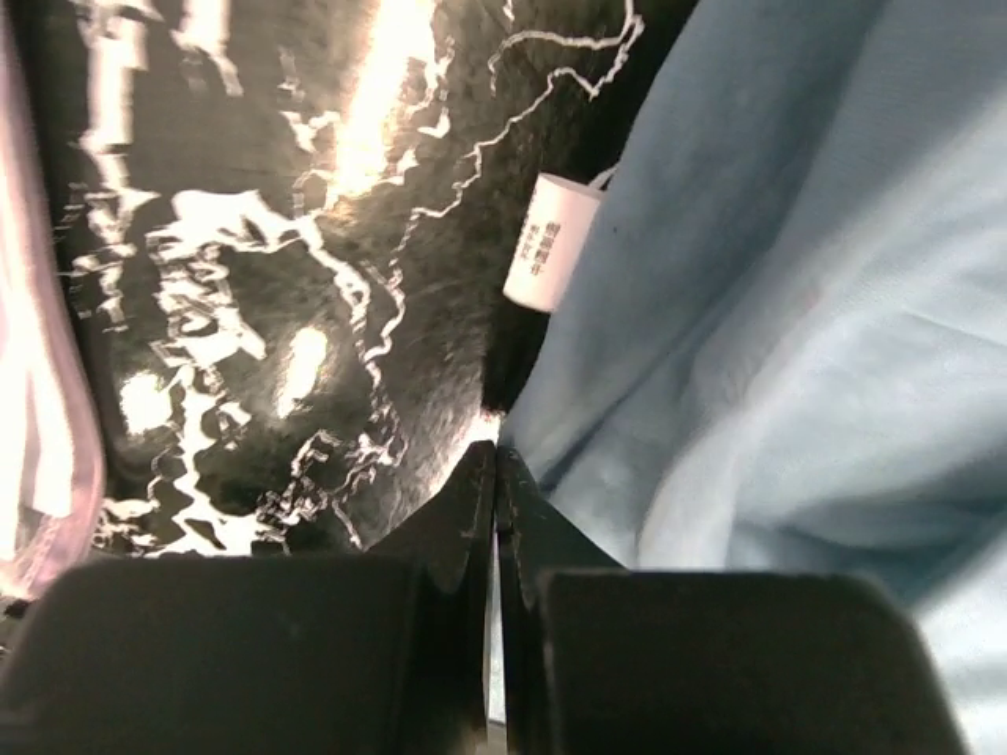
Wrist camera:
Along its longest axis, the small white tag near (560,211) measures 3 centimetres.
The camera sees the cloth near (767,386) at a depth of 13 centimetres.
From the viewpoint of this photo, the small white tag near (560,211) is 12 centimetres away.
